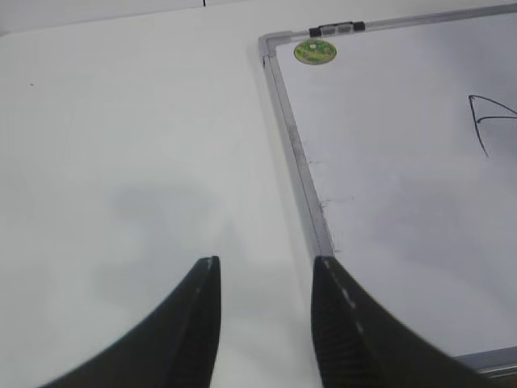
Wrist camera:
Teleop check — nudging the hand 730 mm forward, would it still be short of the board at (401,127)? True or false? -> False.
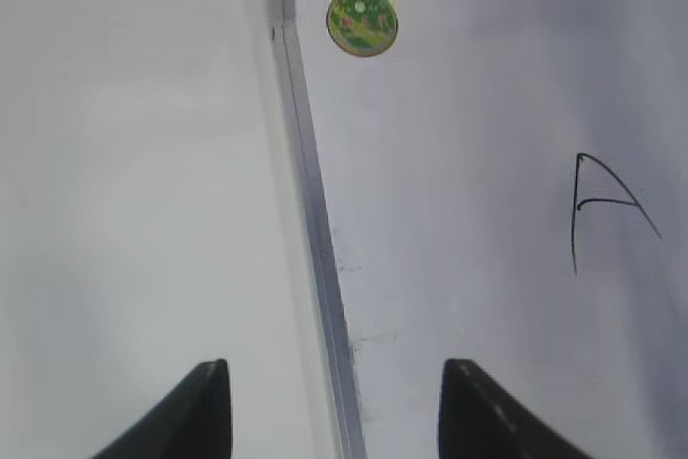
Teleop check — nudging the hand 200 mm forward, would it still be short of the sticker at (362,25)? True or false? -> True.
